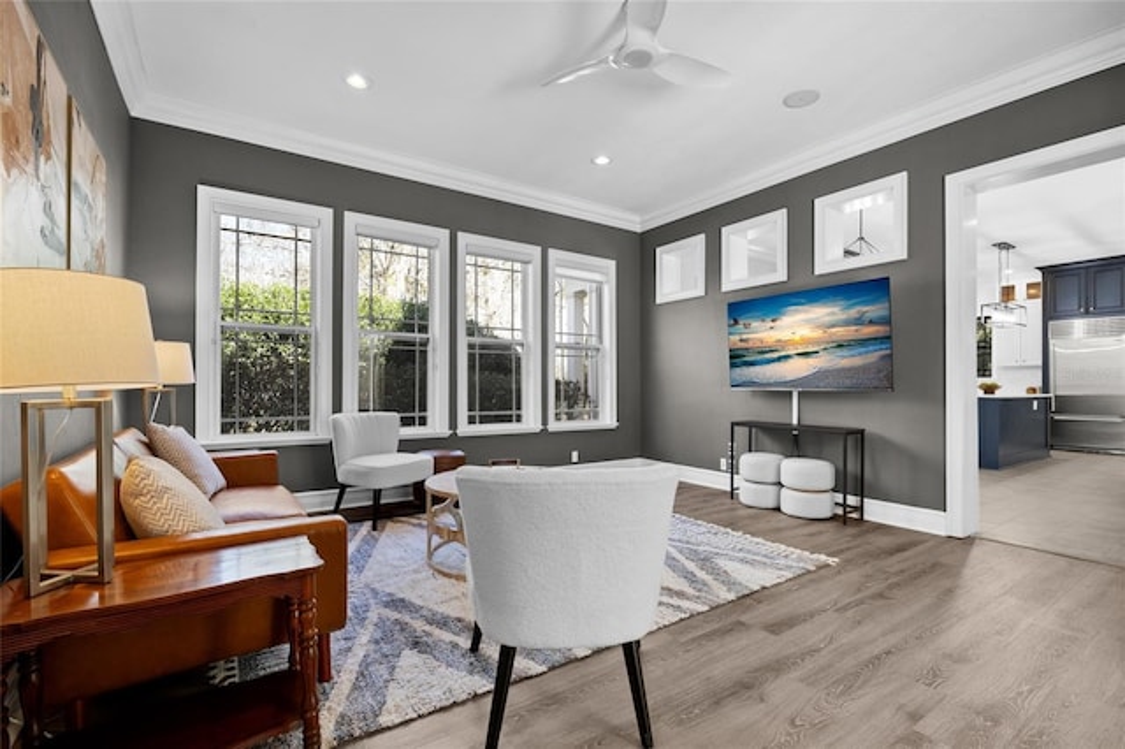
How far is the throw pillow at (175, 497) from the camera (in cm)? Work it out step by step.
Endpoints: (122, 510), (217, 510)
Real span ≈ 30.3 cm
Apparent span = 217 − 122 = 95 px
Focal length ≈ 540 px
Depth = focal length × real span / apparent span = 540 × 30.3 / 95 = 172.2 cm
